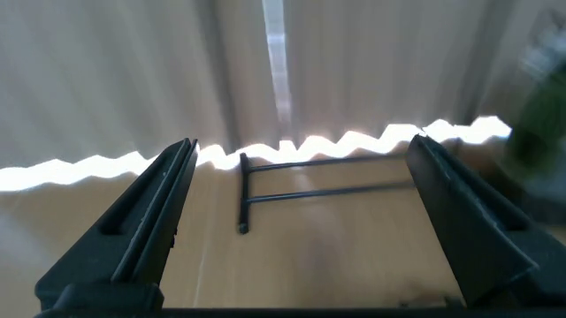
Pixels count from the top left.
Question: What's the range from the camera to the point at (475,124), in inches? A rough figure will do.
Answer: 47

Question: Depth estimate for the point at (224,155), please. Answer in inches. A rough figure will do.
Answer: 49

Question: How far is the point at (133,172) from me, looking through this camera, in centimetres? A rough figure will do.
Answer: 130

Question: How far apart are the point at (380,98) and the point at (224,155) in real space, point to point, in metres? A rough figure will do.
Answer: 0.67

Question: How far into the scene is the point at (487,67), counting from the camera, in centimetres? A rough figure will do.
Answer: 105

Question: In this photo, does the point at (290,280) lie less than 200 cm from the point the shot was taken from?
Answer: yes

